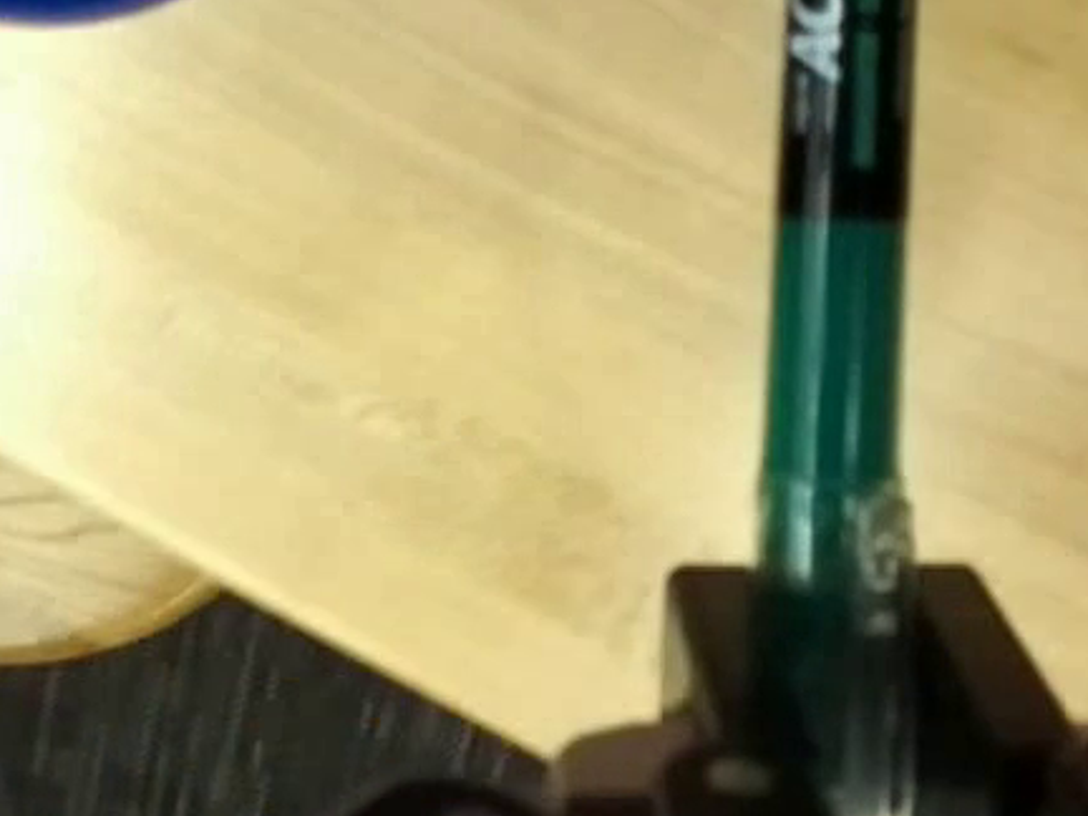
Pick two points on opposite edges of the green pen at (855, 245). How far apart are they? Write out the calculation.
True span ≈ 1.0 cm
Edges: (776, 244), (902, 246)
Span in pixels = √((902 - 776)² + (246 - 244)²) = 126 px
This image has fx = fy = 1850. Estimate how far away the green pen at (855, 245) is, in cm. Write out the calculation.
Depth = focal length · true span / span in pixels = 1850 · 1.0 / 126 = 14.7 cm
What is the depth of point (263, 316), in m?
0.298
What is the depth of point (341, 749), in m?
1.425
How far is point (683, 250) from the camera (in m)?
0.276
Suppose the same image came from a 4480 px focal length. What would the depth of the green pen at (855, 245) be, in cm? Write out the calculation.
Depth = focal length · true span / span in pixels = 4480 · 1.0 / 126 = 35.6 cm
